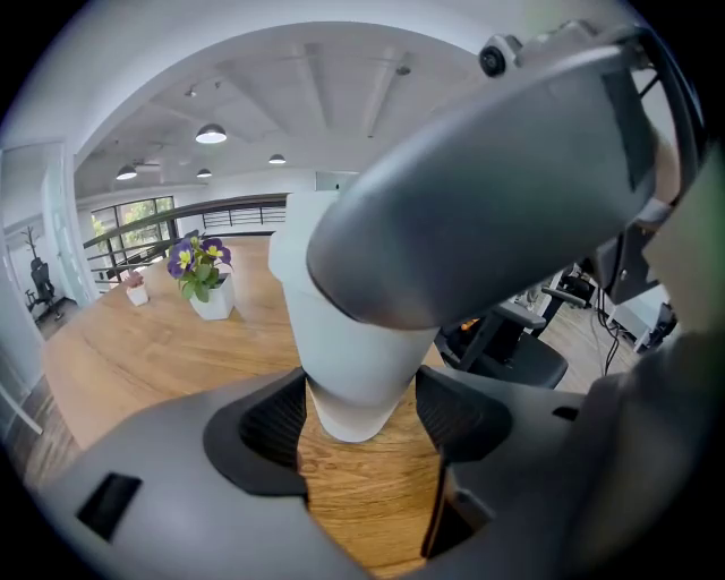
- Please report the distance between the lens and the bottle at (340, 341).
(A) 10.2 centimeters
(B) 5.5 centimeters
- (B) 5.5 centimeters
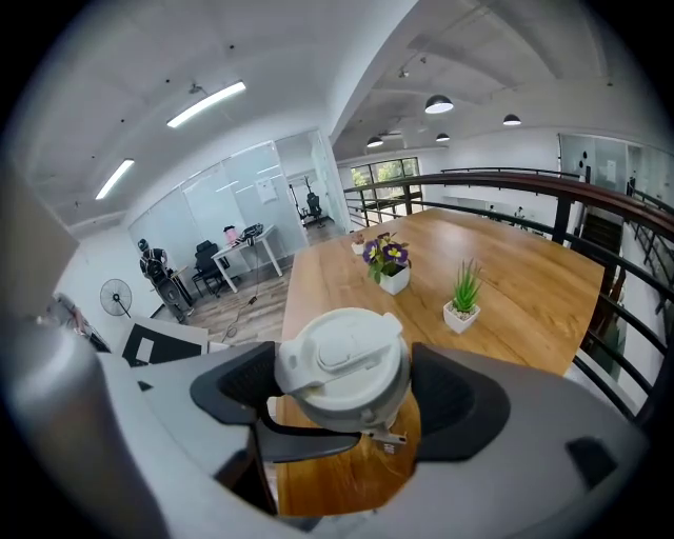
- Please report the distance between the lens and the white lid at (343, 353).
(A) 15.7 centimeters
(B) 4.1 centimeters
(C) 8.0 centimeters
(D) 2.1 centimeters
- (C) 8.0 centimeters
